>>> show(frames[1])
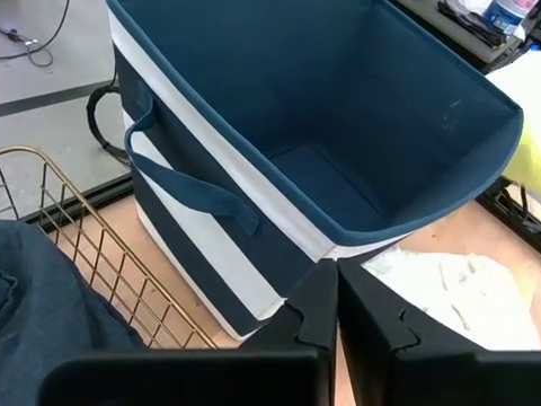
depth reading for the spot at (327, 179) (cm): 61.1
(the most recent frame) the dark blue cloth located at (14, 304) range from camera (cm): 27.0
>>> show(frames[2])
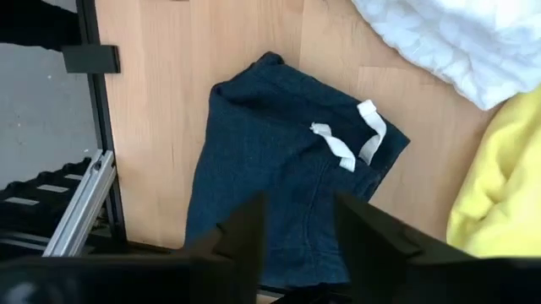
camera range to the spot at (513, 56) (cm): 16.3
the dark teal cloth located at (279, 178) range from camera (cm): 22.9
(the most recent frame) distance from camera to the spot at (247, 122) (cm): 22.4
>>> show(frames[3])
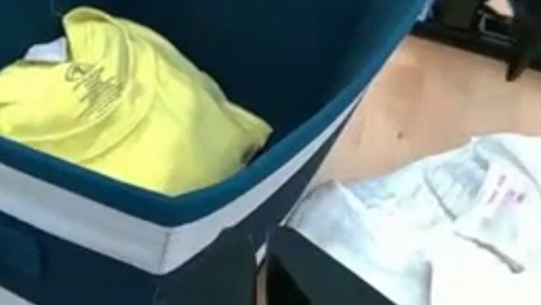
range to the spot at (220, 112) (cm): 55.3
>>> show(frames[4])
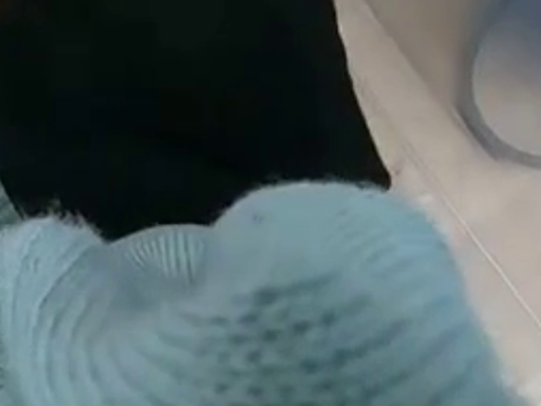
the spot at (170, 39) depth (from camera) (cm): 12.3
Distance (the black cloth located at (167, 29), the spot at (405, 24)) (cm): 7.7
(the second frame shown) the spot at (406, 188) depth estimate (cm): 24.5
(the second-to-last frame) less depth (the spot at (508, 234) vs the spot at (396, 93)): spot at (508, 234)
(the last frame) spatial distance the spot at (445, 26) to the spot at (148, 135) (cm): 9.3
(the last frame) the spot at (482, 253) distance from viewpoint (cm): 19.4
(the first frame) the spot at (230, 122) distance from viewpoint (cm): 49.0
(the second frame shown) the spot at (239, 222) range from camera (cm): 7.5
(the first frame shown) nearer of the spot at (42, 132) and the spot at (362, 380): spot at (362, 380)
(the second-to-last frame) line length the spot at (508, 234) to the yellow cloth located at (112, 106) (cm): 29.8
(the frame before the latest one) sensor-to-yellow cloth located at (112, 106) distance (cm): 48.1
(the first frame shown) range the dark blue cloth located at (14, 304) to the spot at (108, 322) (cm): 6.8
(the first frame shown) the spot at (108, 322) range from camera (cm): 31.0
